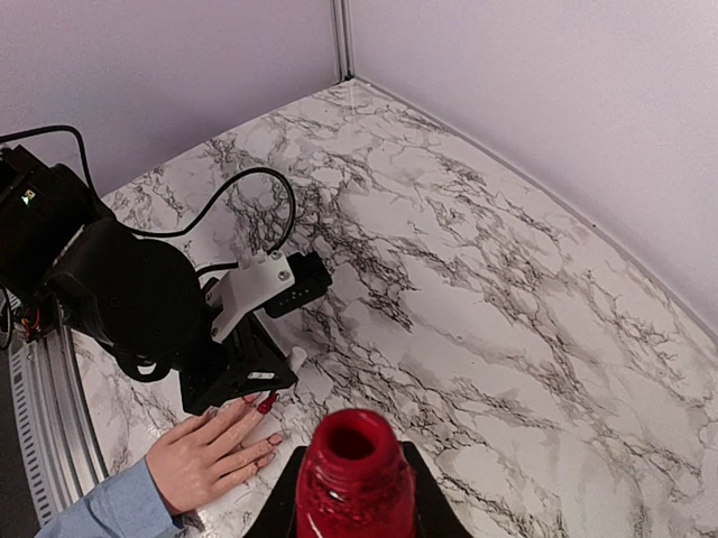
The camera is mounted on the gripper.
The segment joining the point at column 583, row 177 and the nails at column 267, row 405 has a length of 52.7 centimetres.
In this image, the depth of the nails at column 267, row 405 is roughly 35.5 centimetres.
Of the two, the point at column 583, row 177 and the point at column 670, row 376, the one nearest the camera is the point at column 670, row 376.
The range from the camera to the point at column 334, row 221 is 53.8 centimetres.
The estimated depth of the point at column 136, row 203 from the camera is 61.0 centimetres.
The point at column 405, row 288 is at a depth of 46.1 centimetres.
